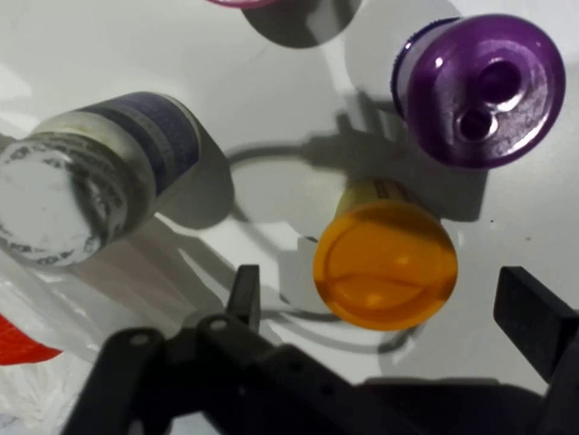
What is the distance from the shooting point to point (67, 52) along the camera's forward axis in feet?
0.652

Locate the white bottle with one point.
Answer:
(89, 181)

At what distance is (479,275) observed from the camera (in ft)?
0.711

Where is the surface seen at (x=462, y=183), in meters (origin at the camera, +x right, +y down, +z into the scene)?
(0.079, -0.015, 0.199)

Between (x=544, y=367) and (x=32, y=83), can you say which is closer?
(x=544, y=367)

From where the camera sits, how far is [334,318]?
9.38 inches

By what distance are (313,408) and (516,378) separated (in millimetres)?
206

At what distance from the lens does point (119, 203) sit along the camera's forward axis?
0.450 feet

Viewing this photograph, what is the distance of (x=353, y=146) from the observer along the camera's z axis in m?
0.199

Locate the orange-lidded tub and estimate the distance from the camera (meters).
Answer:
[385,266], 0.162 meters

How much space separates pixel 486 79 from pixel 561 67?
0.021m

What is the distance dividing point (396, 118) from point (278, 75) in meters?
0.054

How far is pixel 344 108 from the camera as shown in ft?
0.633

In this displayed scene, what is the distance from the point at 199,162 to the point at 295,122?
0.164 feet

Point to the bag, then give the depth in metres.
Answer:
(29, 290), 0.168 metres

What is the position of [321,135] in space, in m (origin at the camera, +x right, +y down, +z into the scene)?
(0.015, -0.037, 0.199)

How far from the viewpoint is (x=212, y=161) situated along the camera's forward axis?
21.1 cm

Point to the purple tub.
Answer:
[484, 90]

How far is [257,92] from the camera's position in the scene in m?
0.195

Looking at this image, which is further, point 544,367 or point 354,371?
point 354,371

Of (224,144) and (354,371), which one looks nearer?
(224,144)
